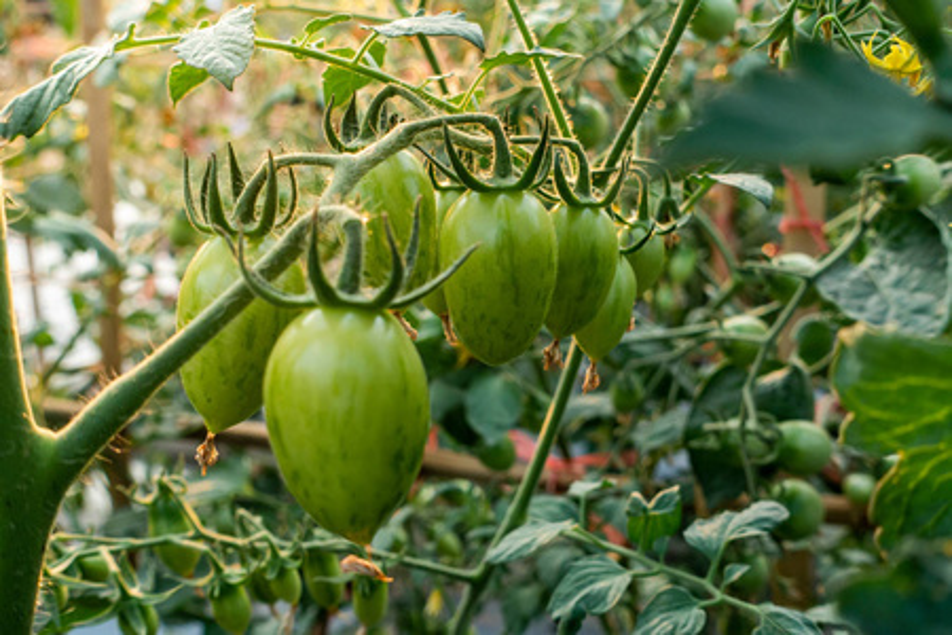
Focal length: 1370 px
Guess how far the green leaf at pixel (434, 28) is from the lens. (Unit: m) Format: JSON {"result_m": 0.314}
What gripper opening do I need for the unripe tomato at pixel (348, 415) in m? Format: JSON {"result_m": 0.029}
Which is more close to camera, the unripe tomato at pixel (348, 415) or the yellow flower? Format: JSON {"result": "unripe tomato"}
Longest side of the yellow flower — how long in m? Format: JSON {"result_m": 0.023}
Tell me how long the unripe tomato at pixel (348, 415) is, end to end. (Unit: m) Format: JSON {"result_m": 0.042}
